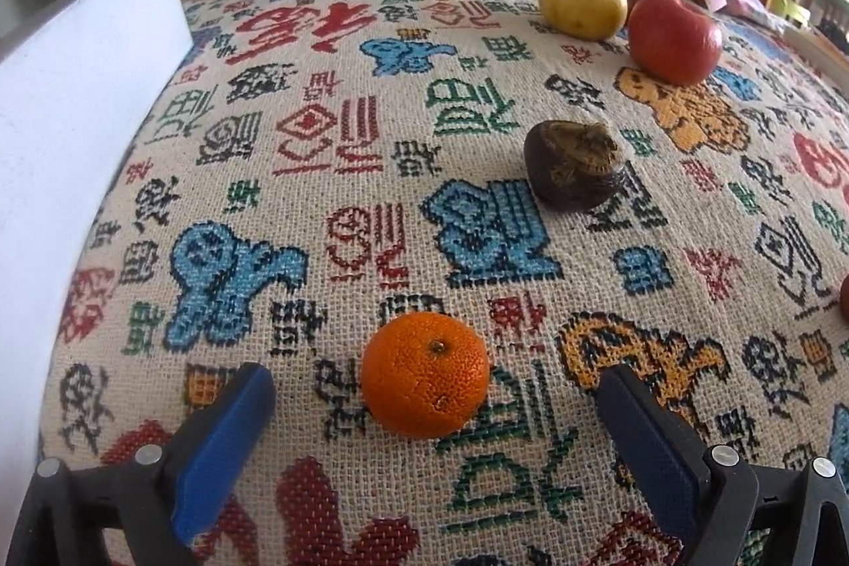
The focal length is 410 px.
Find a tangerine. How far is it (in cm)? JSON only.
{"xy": [425, 376], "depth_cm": 9.0}
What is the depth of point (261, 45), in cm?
25.7
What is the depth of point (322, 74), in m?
0.22
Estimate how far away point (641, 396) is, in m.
0.09
